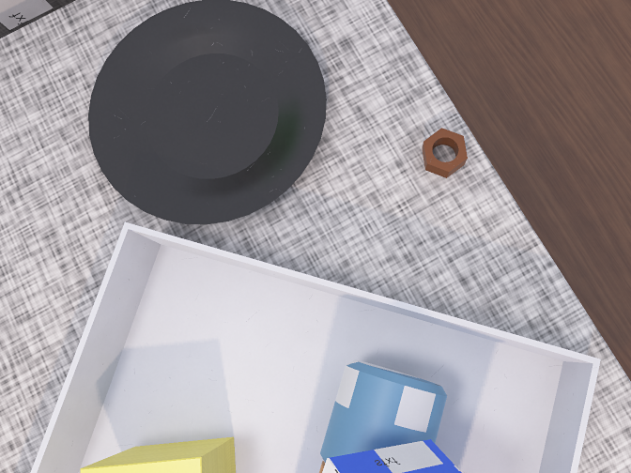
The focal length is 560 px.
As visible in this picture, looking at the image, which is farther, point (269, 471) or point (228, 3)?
point (228, 3)

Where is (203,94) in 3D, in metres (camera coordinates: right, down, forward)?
(-0.113, -0.144, 0.577)

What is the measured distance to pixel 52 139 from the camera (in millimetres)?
590

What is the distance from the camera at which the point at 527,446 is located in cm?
47.7

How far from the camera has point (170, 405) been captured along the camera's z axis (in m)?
0.52

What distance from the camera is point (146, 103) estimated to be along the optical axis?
0.58 meters

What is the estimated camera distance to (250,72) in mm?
576

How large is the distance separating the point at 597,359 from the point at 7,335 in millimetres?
527

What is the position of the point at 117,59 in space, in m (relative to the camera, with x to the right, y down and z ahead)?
(-0.198, -0.178, 0.578)

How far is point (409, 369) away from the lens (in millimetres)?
502

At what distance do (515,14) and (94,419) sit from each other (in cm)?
114.5

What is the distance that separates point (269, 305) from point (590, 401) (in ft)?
0.93

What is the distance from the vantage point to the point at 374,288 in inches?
20.57

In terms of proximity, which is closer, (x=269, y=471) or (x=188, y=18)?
(x=269, y=471)

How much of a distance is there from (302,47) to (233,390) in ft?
1.10

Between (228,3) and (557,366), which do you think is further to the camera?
(228,3)

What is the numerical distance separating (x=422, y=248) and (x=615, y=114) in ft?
2.80

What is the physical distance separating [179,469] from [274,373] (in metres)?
0.12

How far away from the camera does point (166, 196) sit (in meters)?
0.55

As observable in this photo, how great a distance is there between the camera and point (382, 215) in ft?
1.76

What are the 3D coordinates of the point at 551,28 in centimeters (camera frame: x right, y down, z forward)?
(51.7, -45.5, 119.0)
